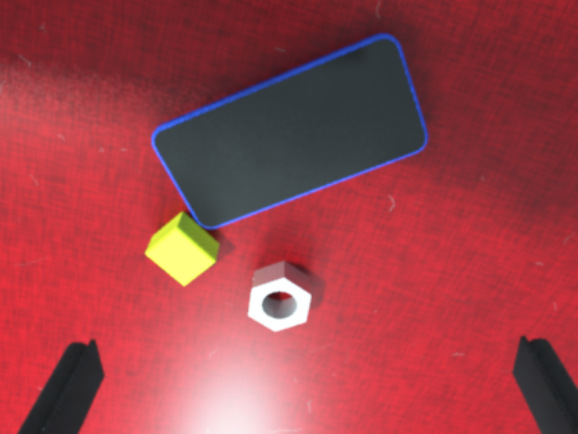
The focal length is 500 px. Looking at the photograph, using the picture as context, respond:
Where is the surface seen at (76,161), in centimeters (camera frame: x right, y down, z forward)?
(-12.9, -3.4, 31.0)

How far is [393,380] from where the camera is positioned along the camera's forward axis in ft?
1.323

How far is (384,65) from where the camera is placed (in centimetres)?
27.2

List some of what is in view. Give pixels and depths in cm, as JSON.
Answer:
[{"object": "phone", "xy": [294, 133], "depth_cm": 29.2}, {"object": "block", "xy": [182, 248], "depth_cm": 31.5}, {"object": "nut", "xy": [280, 308], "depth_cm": 35.5}]

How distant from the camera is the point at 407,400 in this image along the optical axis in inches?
16.30

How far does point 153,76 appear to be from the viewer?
28.4 centimetres

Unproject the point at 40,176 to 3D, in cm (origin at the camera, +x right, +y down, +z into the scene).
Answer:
(-15.3, -2.6, 31.5)

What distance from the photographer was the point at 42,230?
334 mm

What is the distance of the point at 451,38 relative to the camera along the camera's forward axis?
273 mm

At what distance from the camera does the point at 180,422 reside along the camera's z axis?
1.397ft

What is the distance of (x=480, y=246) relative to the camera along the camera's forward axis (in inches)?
13.42
